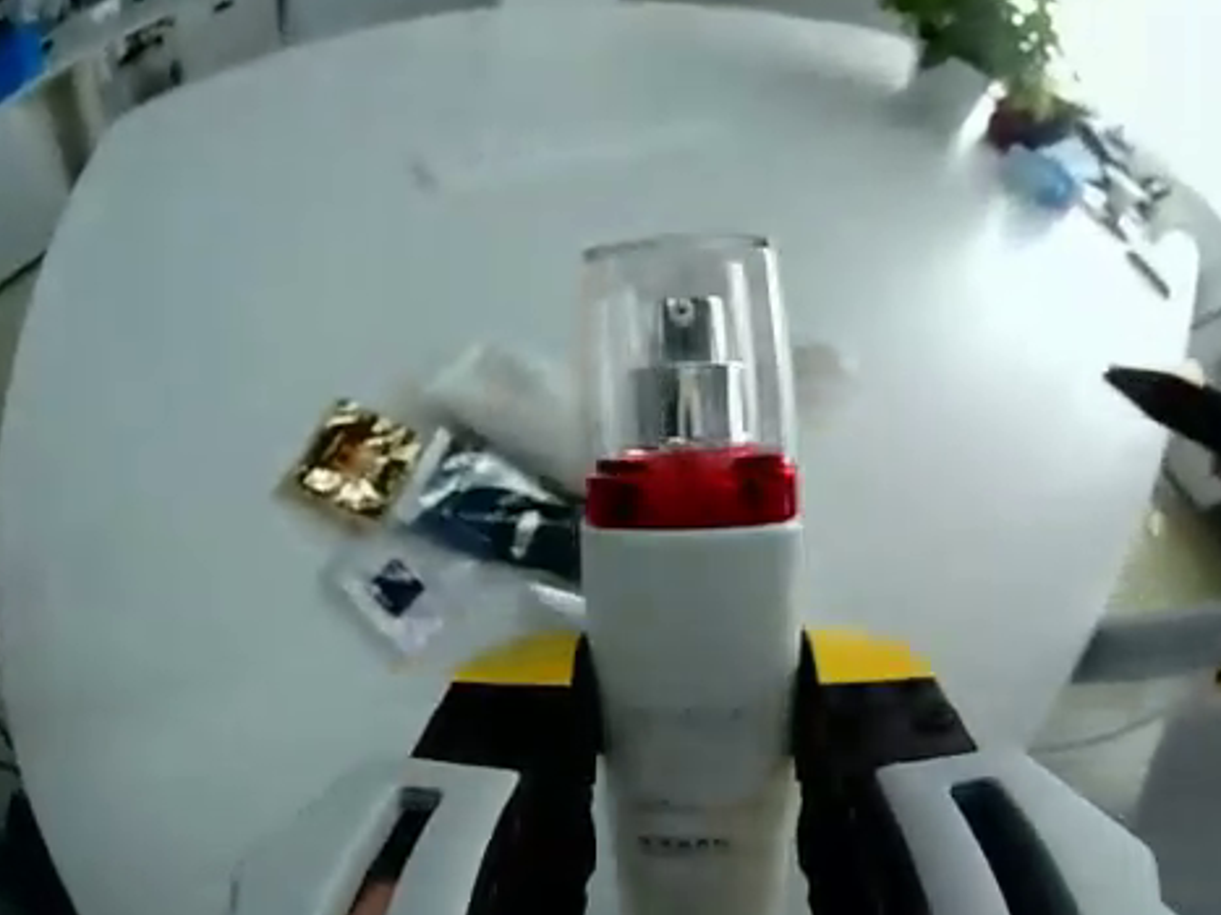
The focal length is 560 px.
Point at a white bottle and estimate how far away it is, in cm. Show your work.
Pixel: (688, 534)
Edges: (586, 594), (796, 594)
Span in pixels = 796 − 586 = 210 px
Physical span ≈ 3.5 cm
Distance = focal length × physical span / span in pixels = 560 × 3.5 / 210 = 9.3 cm
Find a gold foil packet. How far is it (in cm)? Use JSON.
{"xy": [359, 458], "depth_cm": 25.7}
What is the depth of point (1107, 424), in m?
0.406
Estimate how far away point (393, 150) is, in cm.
43.9
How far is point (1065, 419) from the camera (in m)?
0.393
